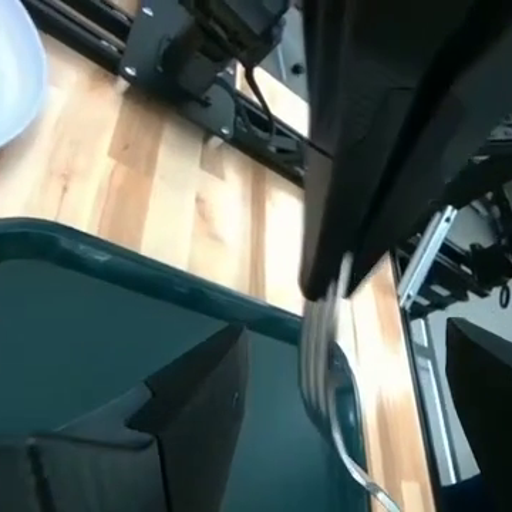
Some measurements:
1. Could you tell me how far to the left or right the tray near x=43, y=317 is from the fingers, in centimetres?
Should be 17.6 centimetres left.
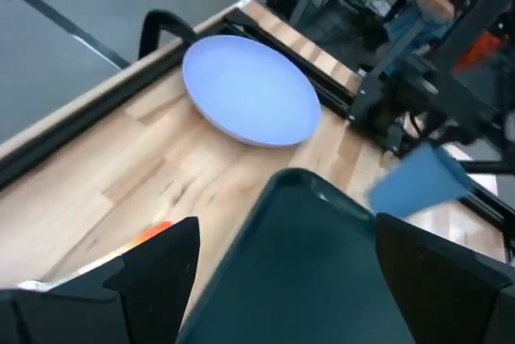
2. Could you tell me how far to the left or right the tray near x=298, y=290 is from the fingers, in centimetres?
Should be 4.1 centimetres right.
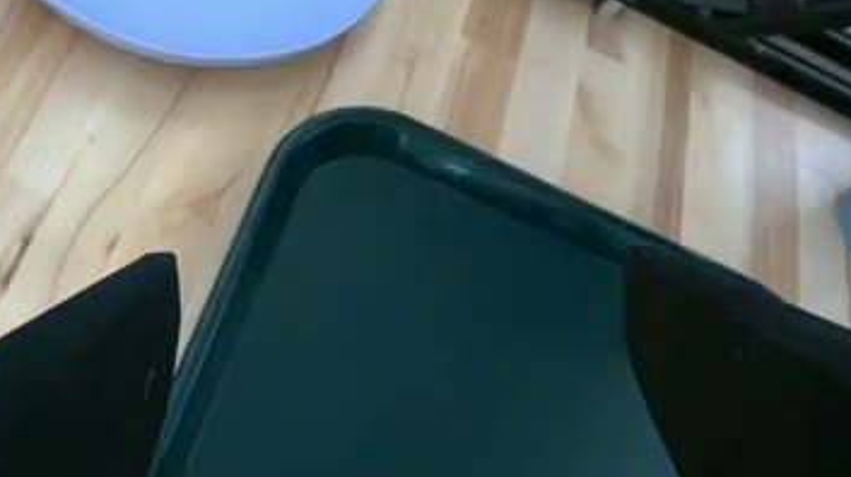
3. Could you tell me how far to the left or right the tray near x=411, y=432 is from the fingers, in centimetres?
Should be 3.0 centimetres right.
